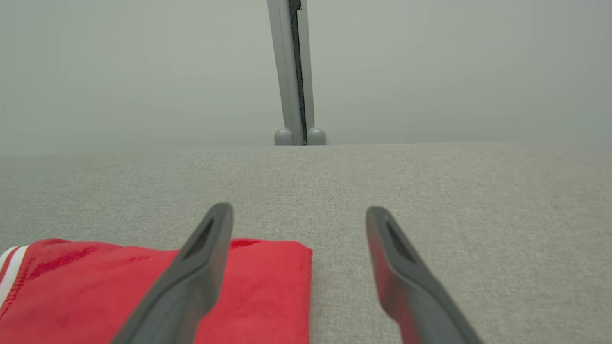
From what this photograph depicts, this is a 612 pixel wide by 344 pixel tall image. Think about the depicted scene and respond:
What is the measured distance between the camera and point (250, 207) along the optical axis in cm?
32.4

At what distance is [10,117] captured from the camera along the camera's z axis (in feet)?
2.596

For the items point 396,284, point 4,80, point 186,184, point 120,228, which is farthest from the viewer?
point 4,80

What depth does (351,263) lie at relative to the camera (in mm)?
254

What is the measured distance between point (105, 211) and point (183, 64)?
1.360 feet

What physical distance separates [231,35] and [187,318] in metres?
0.633

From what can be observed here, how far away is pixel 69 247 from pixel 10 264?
0.037 meters

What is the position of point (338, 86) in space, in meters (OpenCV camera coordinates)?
(0.062, -0.164, 0.661)

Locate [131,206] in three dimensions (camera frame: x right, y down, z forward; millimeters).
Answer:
(-180, 35, 343)

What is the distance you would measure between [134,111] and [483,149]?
68.4cm

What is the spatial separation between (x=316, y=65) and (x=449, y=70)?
239 millimetres

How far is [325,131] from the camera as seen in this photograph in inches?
28.23

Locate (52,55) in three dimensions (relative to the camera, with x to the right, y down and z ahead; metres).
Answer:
(-0.521, -0.240, 0.692)

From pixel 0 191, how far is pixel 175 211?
26.2cm

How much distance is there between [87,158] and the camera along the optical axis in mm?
467

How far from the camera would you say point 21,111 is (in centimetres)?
77.8

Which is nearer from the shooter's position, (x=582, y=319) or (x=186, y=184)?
(x=582, y=319)

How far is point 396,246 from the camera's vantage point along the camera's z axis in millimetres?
91

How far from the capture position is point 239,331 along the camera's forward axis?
185 mm

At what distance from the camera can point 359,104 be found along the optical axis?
0.673 m

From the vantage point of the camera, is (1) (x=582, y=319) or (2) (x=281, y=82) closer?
(1) (x=582, y=319)

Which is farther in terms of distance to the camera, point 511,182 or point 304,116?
point 304,116

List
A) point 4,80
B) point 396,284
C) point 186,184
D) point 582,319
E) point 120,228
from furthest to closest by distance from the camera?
1. point 4,80
2. point 186,184
3. point 120,228
4. point 582,319
5. point 396,284
